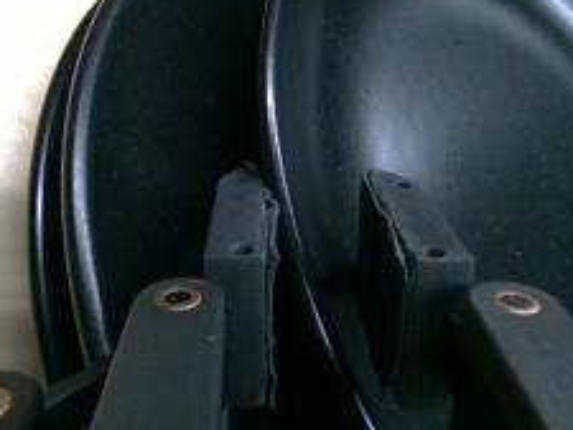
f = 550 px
### Need to know the nearer one: the top plate located at <518, 141> or point <16, 291>.
Point <16, 291>

### Need to know the nearer one: point <444, 47> or point <26, 108>.
Point <26, 108>

### Need to know the nearer one: point <322, 250> or point <482, 197>.
Point <322, 250>

### Need to know the nearer one: point <485, 105> or point <115, 67>.
Point <115, 67>

### Tell me the distance between the top plate located at <518, 141> and point <482, 197>.
3 centimetres

### Using depth, how far is point <26, 108> from point <485, 105>?
15 centimetres

